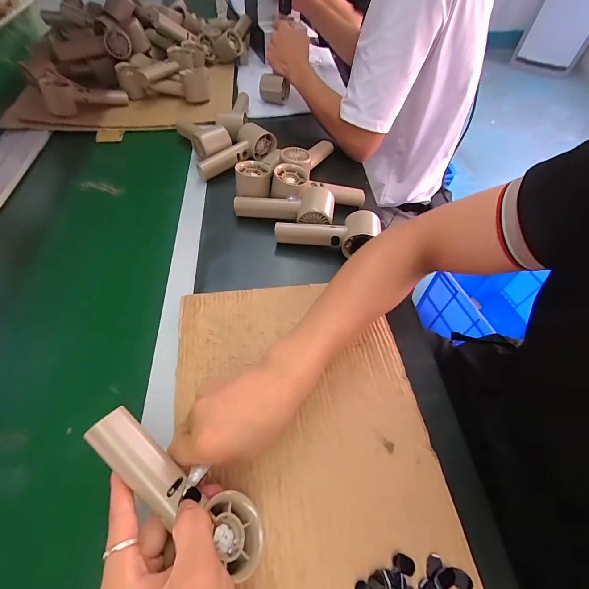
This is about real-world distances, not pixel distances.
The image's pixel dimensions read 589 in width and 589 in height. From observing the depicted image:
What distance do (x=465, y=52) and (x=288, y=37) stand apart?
1.204ft

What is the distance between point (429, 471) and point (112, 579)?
279 mm

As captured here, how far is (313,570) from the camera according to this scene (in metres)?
0.27

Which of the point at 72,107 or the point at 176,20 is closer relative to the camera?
the point at 72,107

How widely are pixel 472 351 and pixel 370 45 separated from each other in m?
0.51

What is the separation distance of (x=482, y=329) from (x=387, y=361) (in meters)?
0.67

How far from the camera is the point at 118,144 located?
622 millimetres

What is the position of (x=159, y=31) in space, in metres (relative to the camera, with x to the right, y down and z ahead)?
(-0.305, -0.593, 0.704)

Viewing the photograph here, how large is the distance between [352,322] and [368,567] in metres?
0.22

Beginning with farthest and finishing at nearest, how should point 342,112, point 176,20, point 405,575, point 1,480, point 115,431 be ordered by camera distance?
point 176,20
point 342,112
point 1,480
point 405,575
point 115,431

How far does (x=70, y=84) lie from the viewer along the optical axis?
0.62 meters

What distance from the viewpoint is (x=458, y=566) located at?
0.903ft

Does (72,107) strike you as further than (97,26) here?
No

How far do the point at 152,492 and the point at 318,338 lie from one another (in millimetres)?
184

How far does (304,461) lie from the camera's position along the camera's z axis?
323mm

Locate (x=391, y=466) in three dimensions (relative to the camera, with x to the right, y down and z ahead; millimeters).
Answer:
(100, 177, 322)

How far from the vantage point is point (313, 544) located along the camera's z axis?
282 millimetres

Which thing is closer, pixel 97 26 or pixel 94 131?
pixel 94 131

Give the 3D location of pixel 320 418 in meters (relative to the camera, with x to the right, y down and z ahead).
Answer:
(0.029, 0.138, 0.347)

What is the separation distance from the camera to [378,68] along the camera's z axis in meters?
0.49

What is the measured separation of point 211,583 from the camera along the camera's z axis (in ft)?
0.64

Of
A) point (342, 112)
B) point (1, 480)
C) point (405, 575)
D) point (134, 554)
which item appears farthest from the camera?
point (342, 112)

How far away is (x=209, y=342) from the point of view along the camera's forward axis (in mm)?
389
